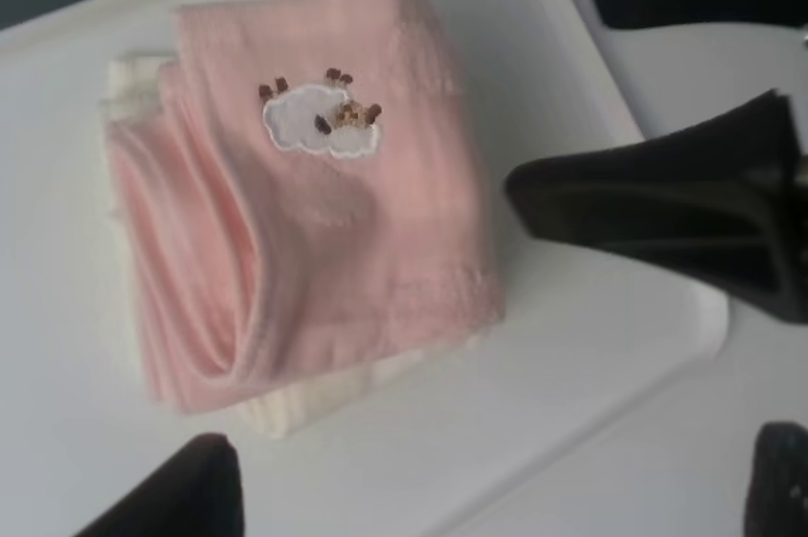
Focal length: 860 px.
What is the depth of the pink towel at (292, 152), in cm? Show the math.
Actual size ≈ 13.4 cm
Edges: (267, 2), (330, 369)
Apparent size = √((330 - 267)² + (369 - 2)²) = 372 px
Depth = focal length × actual size / apparent size = 860 × 13.4 / 372 = 31.0 cm
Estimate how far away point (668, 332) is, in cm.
41.6
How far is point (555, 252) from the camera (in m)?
0.410
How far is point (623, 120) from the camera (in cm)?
43.7
